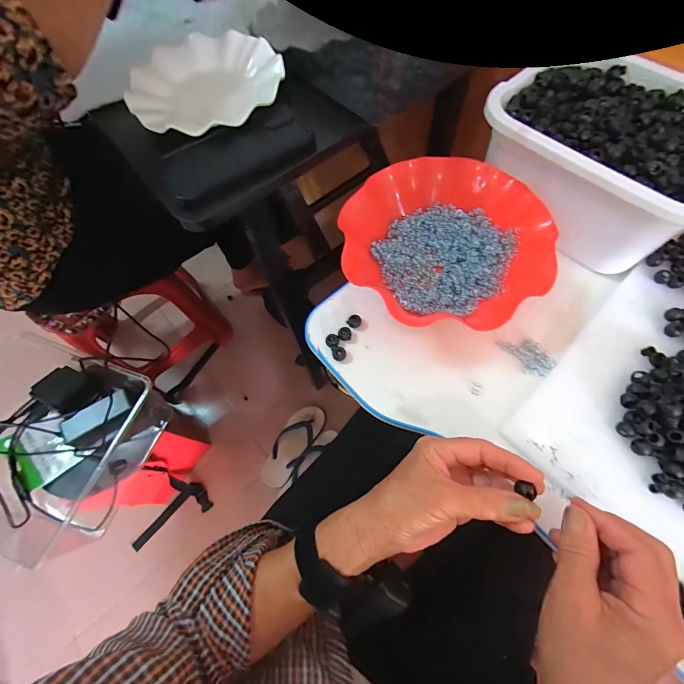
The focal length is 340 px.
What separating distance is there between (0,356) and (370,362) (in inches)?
26.74

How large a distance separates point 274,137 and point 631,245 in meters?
0.406

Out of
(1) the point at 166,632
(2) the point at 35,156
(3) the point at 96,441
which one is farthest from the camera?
(3) the point at 96,441

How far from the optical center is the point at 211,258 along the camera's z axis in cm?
152.2

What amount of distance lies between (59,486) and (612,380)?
0.902m

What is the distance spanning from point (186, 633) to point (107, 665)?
60 mm

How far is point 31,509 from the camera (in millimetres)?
621

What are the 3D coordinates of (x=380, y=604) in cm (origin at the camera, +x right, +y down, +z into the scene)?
(3.3, 22.0, 28.6)

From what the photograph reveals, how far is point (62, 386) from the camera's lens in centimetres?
68.8

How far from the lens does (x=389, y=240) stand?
0.426m

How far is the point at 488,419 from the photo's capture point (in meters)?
0.348

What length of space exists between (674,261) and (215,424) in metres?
1.048

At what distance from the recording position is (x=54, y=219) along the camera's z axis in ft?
1.773

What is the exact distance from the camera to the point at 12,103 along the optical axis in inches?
11.51

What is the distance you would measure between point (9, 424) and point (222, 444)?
18.73 inches

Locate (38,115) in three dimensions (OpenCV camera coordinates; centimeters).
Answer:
(-28.8, -21.5, 32.4)

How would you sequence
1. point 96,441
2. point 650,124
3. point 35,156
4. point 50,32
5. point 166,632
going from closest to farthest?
point 166,632 → point 50,32 → point 650,124 → point 35,156 → point 96,441

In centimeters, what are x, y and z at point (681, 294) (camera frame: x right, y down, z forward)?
(37.8, -5.3, 37.9)

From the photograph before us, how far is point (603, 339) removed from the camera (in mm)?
371

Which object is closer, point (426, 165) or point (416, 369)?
point (416, 369)

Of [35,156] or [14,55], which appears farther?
[35,156]

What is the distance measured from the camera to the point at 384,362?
0.380m

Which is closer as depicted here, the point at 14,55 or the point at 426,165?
the point at 14,55
